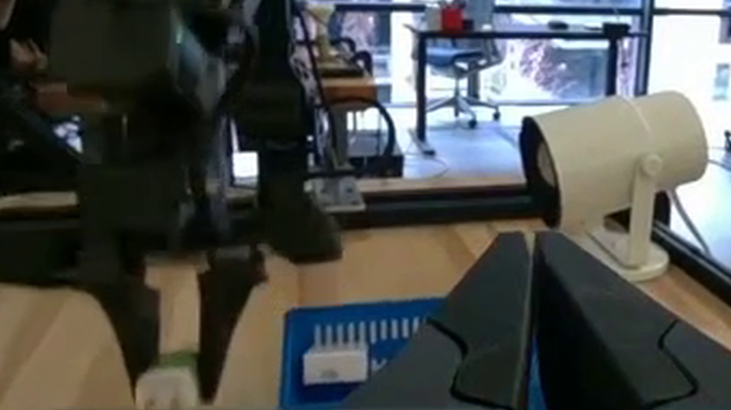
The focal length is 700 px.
**Roughly how far is the point at (167, 61) from the point at (538, 139) in the actual scene?**
356 mm.

**Roughly how far is the point at (195, 158) from the point at (270, 143) in the actual scene?**
332 mm.

**Roughly how far is the point at (44, 352) from the point at (147, 26) in the actual scene?**
287 mm.

**Range to the point at (44, 352)?**
541 mm.

**closest to cam between the point at (538, 139) and the point at (167, 61)?**
The point at (167, 61).

**In this picture, how far from the camera is the point at (147, 26)?**
360 mm.

